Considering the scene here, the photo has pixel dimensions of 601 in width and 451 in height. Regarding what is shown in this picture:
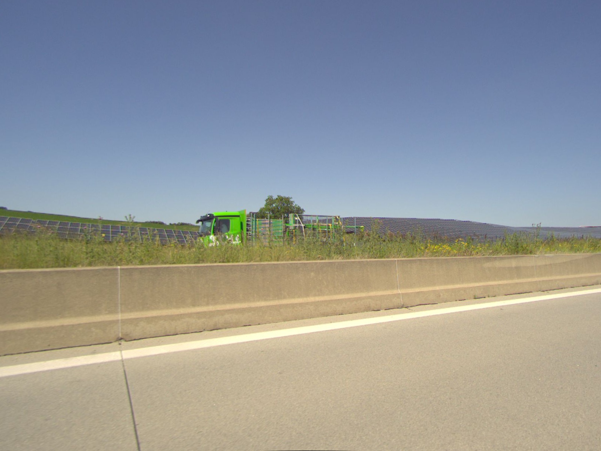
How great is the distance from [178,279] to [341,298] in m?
2.85

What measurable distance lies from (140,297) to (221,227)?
9.43 ft

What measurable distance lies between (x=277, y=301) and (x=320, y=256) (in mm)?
1437

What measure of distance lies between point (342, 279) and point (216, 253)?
230 cm

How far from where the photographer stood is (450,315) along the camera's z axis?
6.27m

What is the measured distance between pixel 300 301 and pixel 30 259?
3844 millimetres

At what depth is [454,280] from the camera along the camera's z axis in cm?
826

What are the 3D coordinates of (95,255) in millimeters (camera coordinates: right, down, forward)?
(-3204, 450, 5888)

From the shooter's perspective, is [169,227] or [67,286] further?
[169,227]

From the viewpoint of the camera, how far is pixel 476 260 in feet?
28.4

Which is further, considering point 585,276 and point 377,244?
point 585,276

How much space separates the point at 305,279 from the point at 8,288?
4.00 m

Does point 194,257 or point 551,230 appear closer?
point 194,257

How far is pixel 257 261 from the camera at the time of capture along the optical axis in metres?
6.02

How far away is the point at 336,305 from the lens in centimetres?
648

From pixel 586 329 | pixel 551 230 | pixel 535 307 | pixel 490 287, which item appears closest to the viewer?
pixel 586 329

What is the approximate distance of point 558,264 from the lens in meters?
10.5

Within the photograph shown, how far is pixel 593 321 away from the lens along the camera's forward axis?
609cm

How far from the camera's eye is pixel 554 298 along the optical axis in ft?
26.4

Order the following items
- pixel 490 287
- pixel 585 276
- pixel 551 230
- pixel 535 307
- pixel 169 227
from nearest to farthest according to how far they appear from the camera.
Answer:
1. pixel 535 307
2. pixel 490 287
3. pixel 585 276
4. pixel 551 230
5. pixel 169 227

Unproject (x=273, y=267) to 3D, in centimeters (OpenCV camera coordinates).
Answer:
(-44, 68, 614)

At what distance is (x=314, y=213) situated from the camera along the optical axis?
23.5 m

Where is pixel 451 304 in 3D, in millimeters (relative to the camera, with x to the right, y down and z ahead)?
(2988, 1505, 7219)
